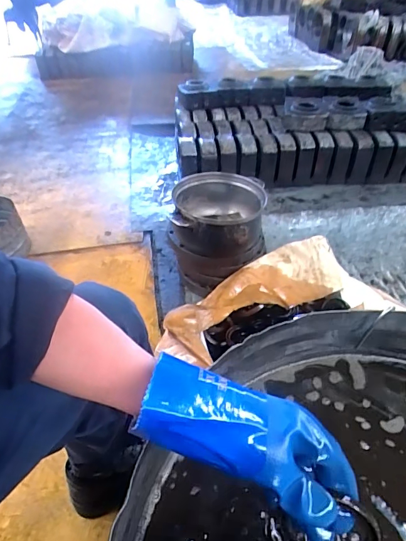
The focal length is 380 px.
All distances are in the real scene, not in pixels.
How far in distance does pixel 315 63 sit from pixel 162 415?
2629mm

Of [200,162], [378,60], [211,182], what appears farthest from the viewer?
[378,60]

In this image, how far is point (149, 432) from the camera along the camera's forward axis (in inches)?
12.88

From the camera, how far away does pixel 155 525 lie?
426mm

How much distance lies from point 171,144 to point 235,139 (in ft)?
1.35

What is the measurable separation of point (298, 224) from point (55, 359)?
100.9 cm

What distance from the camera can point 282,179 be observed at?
4.740 ft

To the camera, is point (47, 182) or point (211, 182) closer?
point (211, 182)

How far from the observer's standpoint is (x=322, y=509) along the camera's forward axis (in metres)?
0.34

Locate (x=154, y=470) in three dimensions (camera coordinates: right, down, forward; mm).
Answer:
(-56, 231, 446)

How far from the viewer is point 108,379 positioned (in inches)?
13.75

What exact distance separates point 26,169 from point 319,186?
128.2 cm

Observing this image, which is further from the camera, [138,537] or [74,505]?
[74,505]

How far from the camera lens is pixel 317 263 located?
0.95m

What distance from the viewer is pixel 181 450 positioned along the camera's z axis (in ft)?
1.12

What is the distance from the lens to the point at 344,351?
562 mm

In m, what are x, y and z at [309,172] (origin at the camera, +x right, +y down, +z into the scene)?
(0.396, -0.362, 1.428)

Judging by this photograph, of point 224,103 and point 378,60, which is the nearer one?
point 224,103

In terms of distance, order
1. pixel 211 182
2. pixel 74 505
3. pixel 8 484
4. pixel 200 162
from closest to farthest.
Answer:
pixel 8 484, pixel 74 505, pixel 211 182, pixel 200 162

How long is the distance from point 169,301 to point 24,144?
142.3cm

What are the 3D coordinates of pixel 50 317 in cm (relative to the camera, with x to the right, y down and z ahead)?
(-13.6, 4.2, 34.5)

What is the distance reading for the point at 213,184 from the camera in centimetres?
101.0

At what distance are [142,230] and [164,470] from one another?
0.97m
